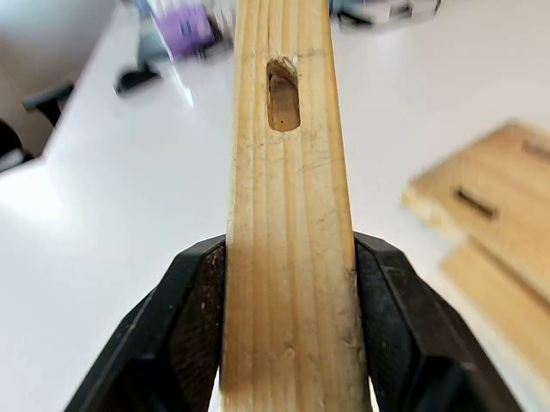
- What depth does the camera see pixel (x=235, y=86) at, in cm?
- 10.5 cm
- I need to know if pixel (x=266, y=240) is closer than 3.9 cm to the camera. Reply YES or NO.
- NO
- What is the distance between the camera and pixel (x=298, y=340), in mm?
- 73 mm
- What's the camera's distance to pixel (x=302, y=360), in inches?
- 2.8 in
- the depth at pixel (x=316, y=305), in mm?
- 75 mm
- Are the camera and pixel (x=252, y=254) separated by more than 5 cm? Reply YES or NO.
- YES
